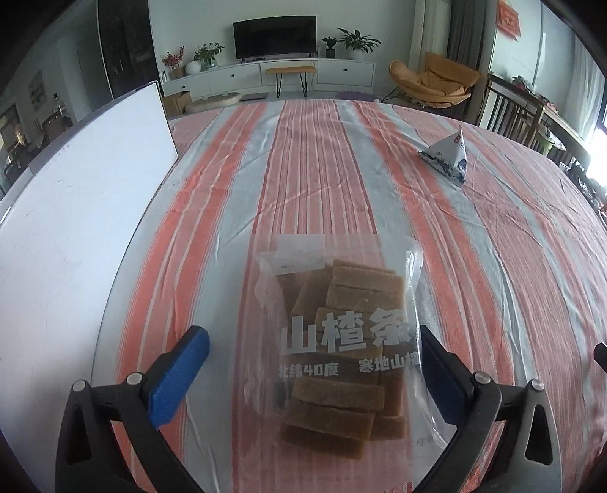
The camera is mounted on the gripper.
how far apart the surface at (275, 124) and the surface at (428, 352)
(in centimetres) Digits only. 30.0
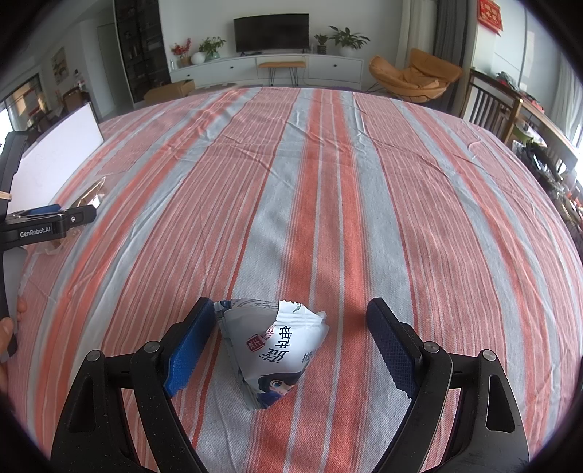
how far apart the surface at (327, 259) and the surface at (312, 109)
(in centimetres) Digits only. 27.6
